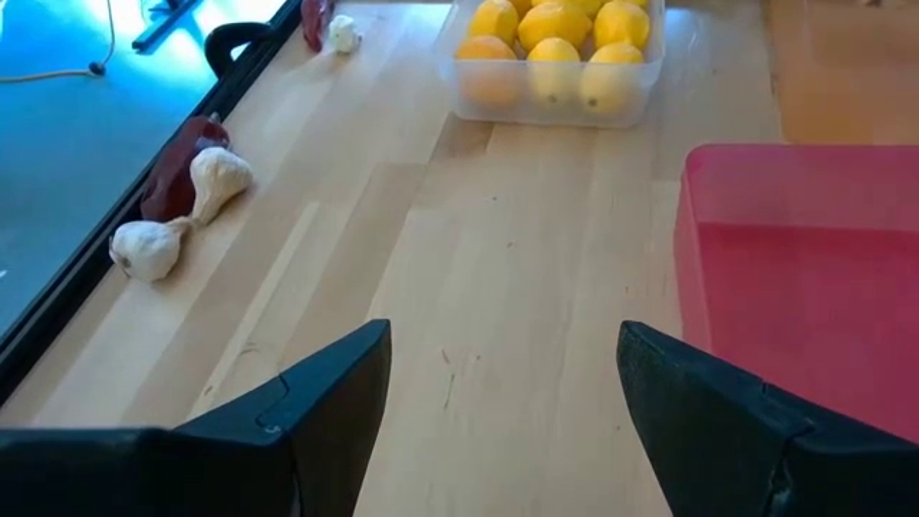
Operator: If the frame were rotated by two half-turns, where would the yellow lemon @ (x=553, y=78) sit relative to the garlic bulb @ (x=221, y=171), left or right?
Robot: right
Operator: Suppose the picture is drawn on a screen starting at its top row. Which shows up first, the yellow lemon or the garlic bulb?
Robot: the yellow lemon
Operator: If the garlic bulb is dragged toward the yellow lemon, which side of the garlic bulb trails, left or right?
Robot: left
